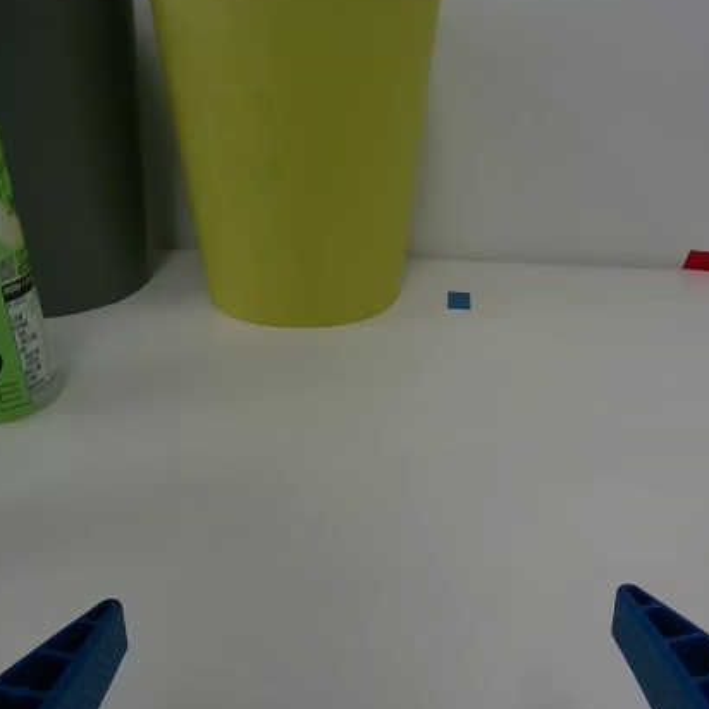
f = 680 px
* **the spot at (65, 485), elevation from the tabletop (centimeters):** 0.0
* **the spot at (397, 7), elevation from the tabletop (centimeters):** 20.7
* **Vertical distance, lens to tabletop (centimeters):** 20.7
